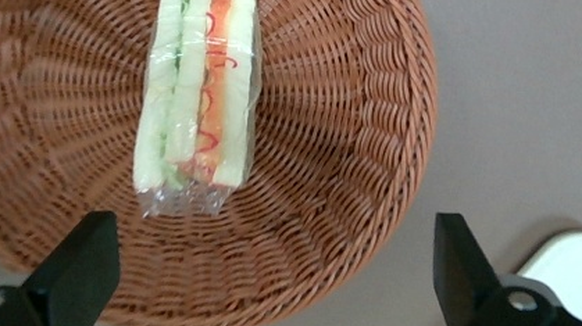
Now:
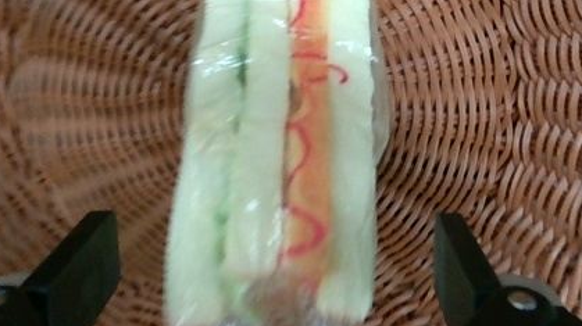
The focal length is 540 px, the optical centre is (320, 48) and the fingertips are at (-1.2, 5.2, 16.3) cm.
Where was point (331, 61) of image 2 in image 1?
[228, 55]
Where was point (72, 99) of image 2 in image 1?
[65, 86]
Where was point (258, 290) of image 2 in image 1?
[181, 170]
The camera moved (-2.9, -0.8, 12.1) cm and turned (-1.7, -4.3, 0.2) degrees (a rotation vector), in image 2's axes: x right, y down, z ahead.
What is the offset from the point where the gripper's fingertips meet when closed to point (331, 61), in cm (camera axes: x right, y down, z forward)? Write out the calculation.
In image 1: (228, 55)
Lens distortion: small
Corrected for the turn = (228, 55) rotated by (1.7, 4.3, -0.2) degrees = (269, 39)
Parallax in x = 269 − 331 = -62 px
Pixels from centre = 269 − 320 = -51 px
Depth = (focal length × move right − pixels from centre × move ahead) / parallax = (540 × (-2.9) − (-51) × 12.1) / (-62) = (-1566 − (-617.1)) / (-62) = -948.9 / (-62) = 15.3 cm
Right of the camera = (x − centre x) × depth / focal length = (331 − 320) × 15.3 / 540 = 0.3 cm
Down from the camera = (y − centre y) × depth / focal length = (61 − 48) × 15.3 / 540 = 0.4 cm
From the fingertips = (right, down, depth) − fingertips = (0.3, 0.4, 15.3) − (-1.2, 5.2, 16.3) = (1.5, -4.8, -1.0) cm
Would the fingertips close on that exact spot? no
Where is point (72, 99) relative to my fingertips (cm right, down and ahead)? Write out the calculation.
In image 1: (65, 86)
Lens distortion: small
Corrected for the turn = (65, 86) rotated by (1.7, 4.3, -0.2) degrees = (113, 70)
Parallax in x = 113 − 72 = 41 px
Pixels from centre = 113 − 320 = -207 px
Depth = (focal length × move right − pixels from centre × move ahead) / parallax = (540 × (-2.9) − (-207) × 12.1) / 41 = (-1566 − (-2504.7)) / 41 = 938.7 / 41 = 22.9 cm
Right of the camera = (x − centre x) × depth / focal length = (72 − 320) × 22.9 / 540 = -10.5 cm
Down from the camera = (y − centre y) × depth / focal length = (99 − 48) × 22.9 / 540 = 2.2 cm
From the fingertips = (right, down, depth) − fingertips = (-10.5, 2.2, 22.9) − (-1.2, 5.2, 16.3) = (-9.3, -3.0, 6.6) cm
Would the fingertips close on that exact spot? no
